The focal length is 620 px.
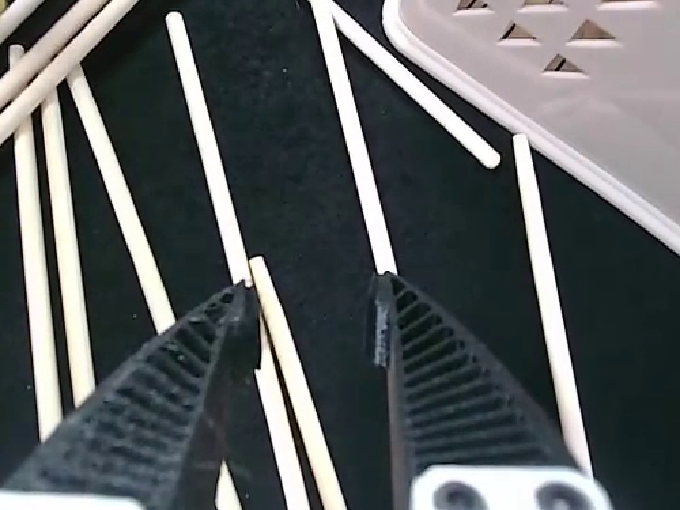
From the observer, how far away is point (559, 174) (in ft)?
0.657

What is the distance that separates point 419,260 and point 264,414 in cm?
6.3

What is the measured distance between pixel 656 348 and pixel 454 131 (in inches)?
3.45

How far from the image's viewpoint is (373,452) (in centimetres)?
17.1

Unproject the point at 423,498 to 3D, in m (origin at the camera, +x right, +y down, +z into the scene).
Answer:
(0.010, 0.030, 0.078)

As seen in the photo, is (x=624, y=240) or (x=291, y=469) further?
(x=624, y=240)

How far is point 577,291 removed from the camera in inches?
7.51

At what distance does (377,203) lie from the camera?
0.620ft

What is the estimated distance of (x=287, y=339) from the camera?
17.5 cm

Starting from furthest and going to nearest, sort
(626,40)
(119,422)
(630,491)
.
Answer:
1. (630,491)
2. (626,40)
3. (119,422)

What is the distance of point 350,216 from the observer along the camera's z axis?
187 mm

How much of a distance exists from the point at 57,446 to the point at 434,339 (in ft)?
0.219

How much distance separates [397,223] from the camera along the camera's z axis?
7.44 inches

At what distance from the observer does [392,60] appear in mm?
201

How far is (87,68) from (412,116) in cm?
10.4

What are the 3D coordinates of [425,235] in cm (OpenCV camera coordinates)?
(2.6, -0.6, 18.9)

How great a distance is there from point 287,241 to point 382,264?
29 millimetres

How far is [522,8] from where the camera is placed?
16.3 cm

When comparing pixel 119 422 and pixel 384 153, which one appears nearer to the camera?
pixel 119 422

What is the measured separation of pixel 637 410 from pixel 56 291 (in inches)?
6.61

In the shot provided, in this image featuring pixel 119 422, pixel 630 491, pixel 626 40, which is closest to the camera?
pixel 119 422

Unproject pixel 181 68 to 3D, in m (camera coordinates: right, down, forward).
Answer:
(-0.050, -0.059, 0.192)
